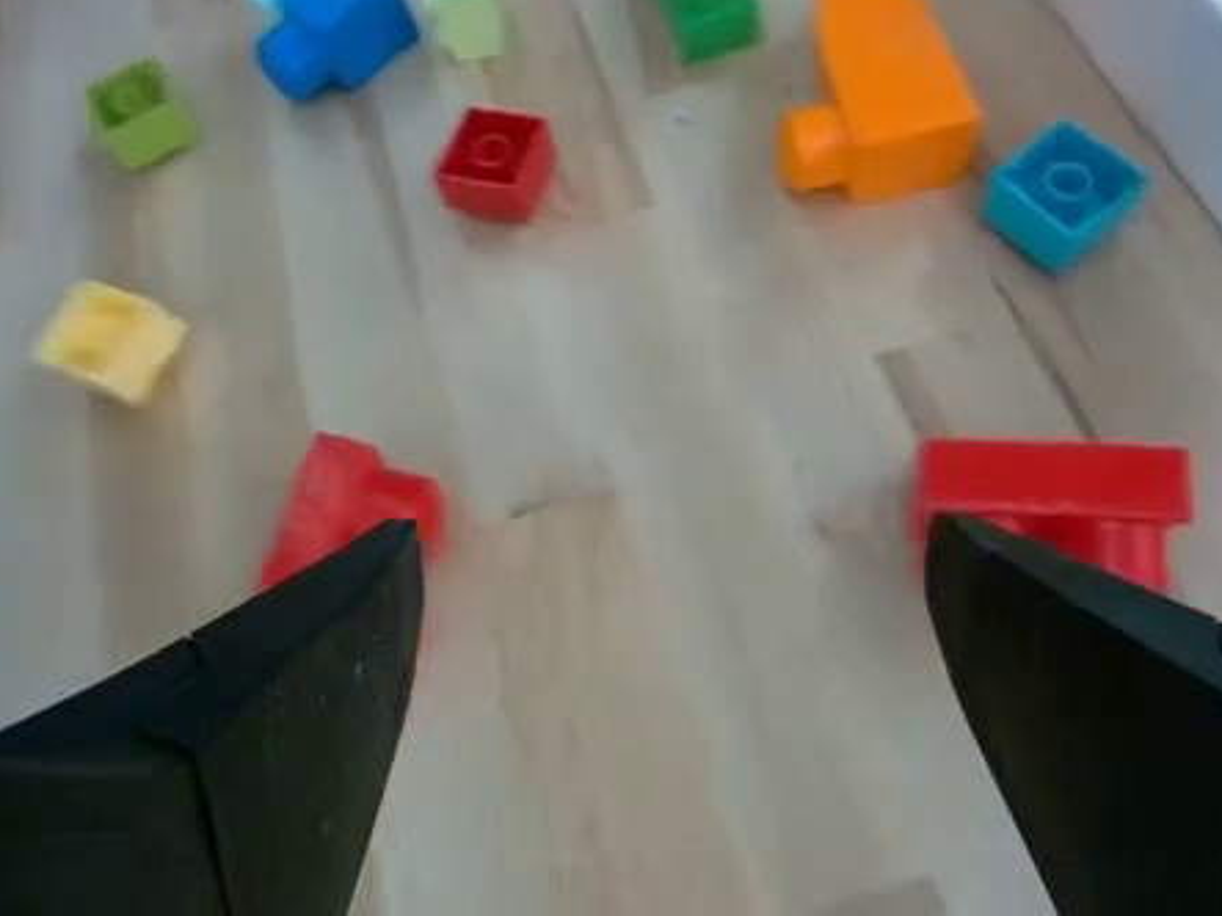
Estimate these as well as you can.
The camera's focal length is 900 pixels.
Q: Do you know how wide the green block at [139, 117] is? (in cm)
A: 3.5 centimeters
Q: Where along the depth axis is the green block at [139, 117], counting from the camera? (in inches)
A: 13.4 inches
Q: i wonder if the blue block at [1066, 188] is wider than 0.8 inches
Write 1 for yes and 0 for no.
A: 1
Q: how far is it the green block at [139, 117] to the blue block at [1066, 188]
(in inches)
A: 12.9 inches
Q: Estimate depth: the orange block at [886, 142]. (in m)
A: 0.272 meters
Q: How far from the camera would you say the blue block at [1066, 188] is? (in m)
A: 0.270 meters
